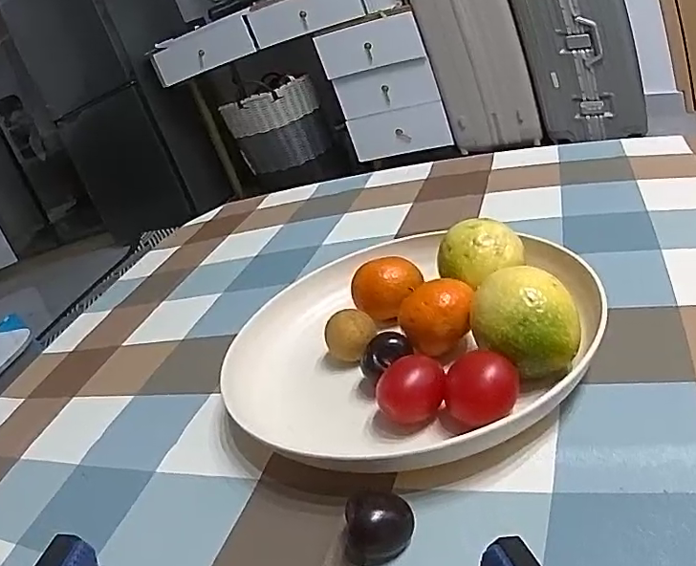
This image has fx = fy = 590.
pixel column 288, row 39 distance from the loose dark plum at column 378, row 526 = 209.2cm
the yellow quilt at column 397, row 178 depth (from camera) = not visible
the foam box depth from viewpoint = not visible
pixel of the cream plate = column 261, row 391
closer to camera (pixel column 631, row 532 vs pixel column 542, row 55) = pixel column 631, row 532
